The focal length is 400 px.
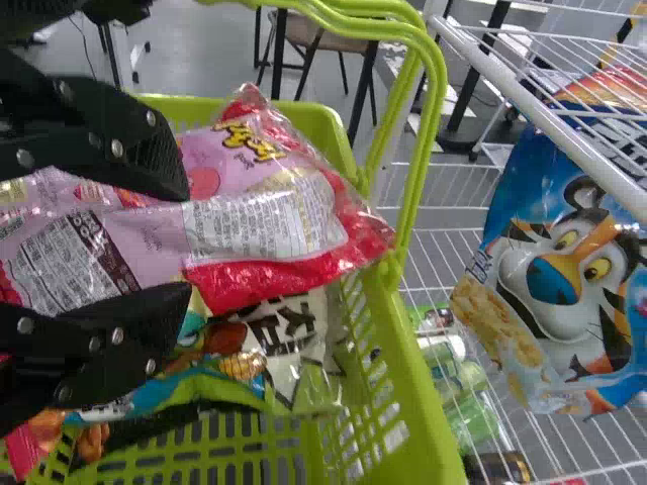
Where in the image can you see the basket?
(409, 375)

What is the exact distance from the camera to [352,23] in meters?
0.20

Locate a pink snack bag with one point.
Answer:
[274,216]

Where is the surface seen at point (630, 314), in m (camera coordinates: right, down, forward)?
(0.243, 0.060, 0.317)

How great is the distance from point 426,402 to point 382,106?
234.0cm

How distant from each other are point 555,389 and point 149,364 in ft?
1.21

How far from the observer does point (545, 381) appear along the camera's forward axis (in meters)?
0.37

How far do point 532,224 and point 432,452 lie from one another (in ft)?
0.91

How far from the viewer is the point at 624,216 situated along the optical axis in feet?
1.09

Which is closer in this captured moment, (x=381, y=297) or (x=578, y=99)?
(x=381, y=297)

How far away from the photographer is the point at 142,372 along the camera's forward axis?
145mm

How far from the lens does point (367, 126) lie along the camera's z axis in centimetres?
215.3

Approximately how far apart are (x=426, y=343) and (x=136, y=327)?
63.3 centimetres

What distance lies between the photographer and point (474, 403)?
0.63m

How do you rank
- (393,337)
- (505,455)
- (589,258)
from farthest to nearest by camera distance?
1. (505,455)
2. (589,258)
3. (393,337)

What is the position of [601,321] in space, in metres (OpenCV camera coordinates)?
(0.231, 0.069, 0.334)

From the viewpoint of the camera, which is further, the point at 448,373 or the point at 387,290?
the point at 448,373

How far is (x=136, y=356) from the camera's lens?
0.467ft

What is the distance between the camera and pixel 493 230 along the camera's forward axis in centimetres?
44.3
